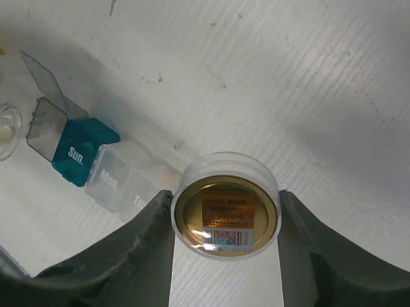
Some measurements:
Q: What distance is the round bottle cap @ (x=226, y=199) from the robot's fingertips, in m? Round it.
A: 0.02 m
